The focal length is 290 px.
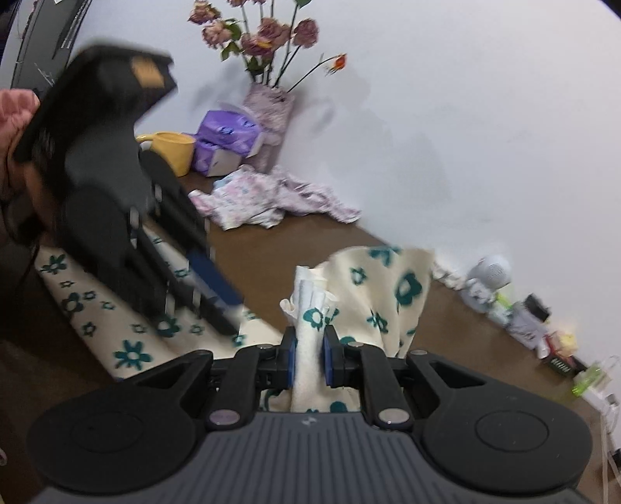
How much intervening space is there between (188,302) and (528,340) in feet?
2.269

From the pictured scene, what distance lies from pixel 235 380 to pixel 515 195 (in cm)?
68.7

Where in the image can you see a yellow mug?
(173,149)

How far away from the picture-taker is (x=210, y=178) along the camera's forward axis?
0.593 meters

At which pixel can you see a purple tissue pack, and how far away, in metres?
(225,139), 0.554 metres

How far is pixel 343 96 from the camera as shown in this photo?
2.099 ft

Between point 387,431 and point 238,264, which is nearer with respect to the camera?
point 387,431

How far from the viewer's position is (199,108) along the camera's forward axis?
33.13 inches

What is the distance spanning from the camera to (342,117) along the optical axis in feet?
2.155

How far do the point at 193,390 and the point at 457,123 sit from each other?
69.1 cm

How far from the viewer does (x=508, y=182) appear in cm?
52.6

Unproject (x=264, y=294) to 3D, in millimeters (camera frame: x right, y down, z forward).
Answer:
(-56, 36, 337)

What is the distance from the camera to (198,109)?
0.844 metres

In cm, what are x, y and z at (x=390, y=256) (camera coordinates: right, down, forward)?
(4.9, -0.4, 17.6)

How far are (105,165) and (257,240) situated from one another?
310 mm

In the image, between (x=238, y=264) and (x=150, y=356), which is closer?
(x=150, y=356)

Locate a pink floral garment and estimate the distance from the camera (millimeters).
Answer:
(272, 197), 483 millimeters

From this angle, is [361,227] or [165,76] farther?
[361,227]

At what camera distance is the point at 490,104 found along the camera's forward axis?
49.0cm

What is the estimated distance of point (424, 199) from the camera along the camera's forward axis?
0.629 meters
